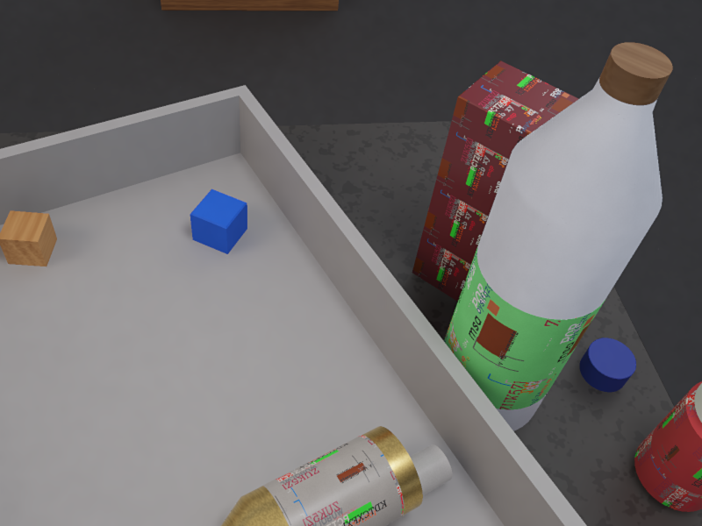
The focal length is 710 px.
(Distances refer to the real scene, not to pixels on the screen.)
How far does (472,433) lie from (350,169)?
13.05 inches

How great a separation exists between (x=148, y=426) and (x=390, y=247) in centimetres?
27.2

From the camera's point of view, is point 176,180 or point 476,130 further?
point 176,180

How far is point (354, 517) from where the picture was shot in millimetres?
445

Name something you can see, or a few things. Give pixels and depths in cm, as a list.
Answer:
- cylinder (607, 365): 57.8 cm
- bottle (561, 234): 38.1 cm
- cube (219, 221): 61.4 cm
- block (27, 238): 58.6 cm

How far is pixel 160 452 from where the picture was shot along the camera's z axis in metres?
0.51

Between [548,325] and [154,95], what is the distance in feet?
5.75

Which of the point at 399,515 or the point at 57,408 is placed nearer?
the point at 399,515

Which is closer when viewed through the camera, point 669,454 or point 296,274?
point 669,454

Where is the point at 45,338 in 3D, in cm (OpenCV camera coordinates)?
(-24.4, 6.1, 56.4)

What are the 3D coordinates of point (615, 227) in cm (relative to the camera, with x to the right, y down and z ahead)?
(14.0, -1.9, 37.4)

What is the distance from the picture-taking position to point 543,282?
0.41 metres

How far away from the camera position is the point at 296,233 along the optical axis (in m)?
0.66

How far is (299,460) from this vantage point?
51.9 cm

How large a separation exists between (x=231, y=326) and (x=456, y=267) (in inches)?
7.78

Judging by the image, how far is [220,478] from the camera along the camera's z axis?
505 millimetres

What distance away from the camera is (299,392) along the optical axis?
556 millimetres

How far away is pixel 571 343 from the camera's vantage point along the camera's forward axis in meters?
0.47
